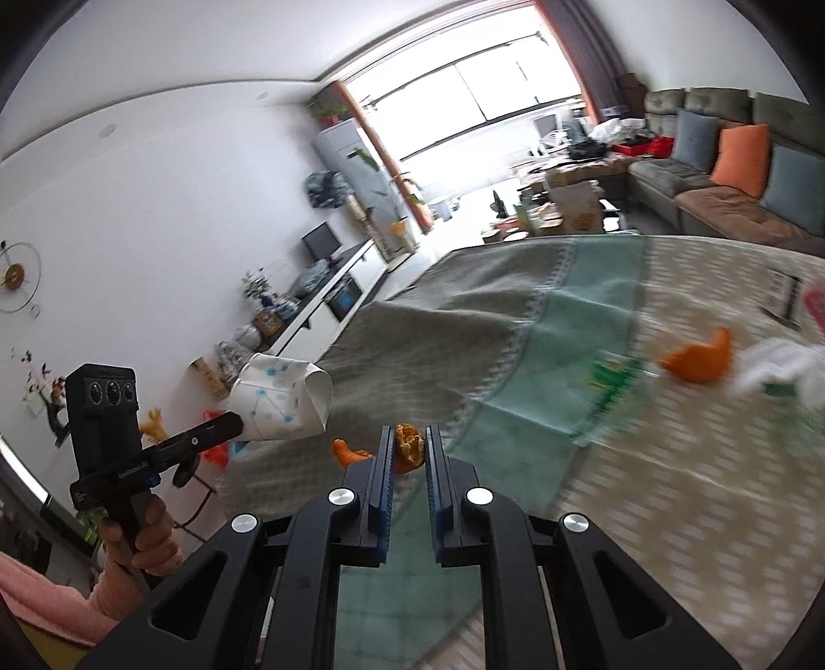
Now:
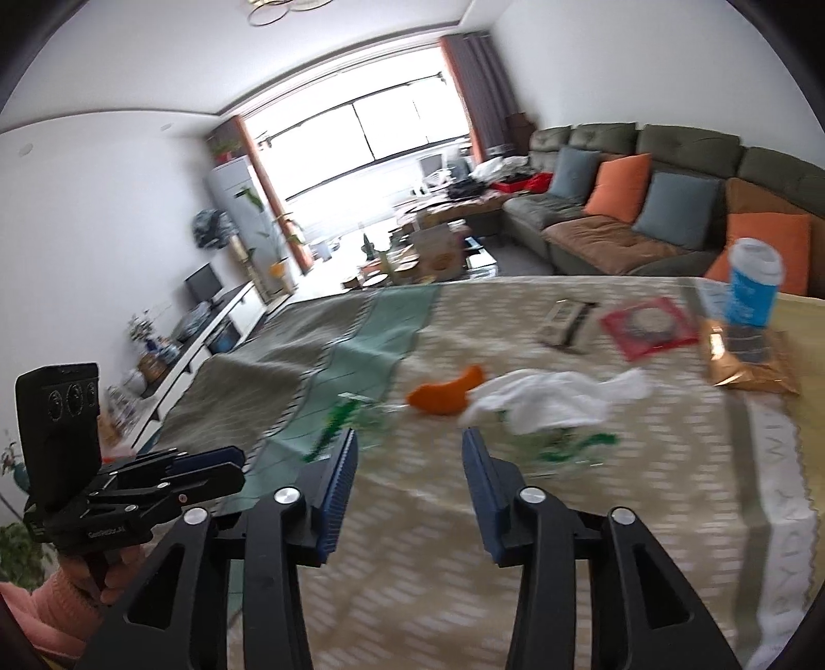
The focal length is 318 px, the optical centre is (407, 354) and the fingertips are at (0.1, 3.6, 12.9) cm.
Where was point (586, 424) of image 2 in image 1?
out of view
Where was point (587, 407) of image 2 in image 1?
out of view
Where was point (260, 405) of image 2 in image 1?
[451, 361]
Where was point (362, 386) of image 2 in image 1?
[595, 344]
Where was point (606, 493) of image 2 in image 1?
out of view
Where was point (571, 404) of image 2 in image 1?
out of view
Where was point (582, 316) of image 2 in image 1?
[794, 290]
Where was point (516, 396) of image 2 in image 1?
[808, 367]
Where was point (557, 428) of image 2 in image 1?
out of view
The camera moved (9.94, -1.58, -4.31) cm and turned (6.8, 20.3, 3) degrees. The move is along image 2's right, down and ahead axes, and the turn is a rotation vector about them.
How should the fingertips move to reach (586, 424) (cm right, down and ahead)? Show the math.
Same point in image 1: out of view, so can't triangulate
Estimated depth ≈ 12.4 cm
Right of the camera ≈ 8.0 cm
Down from the camera ≈ 3.1 cm
From the fingertips = (right, down, depth) - fingertips = (8.0, 3.1, 12.4) - (0.1, 3.6, 12.9) = (7.9, -0.5, -0.5) cm
Between the fingers? no
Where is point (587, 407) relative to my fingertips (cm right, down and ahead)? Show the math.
Same point in image 1: out of view, so can't triangulate
Estimated depth ≈ 13.2 cm
Right of the camera ≈ 8.5 cm
Down from the camera ≈ 2.5 cm
From the fingertips = (right, down, depth) - fingertips = (8.5, 2.5, 13.2) - (0.1, 3.6, 12.9) = (8.4, -1.1, 0.3) cm
Between the fingers? no
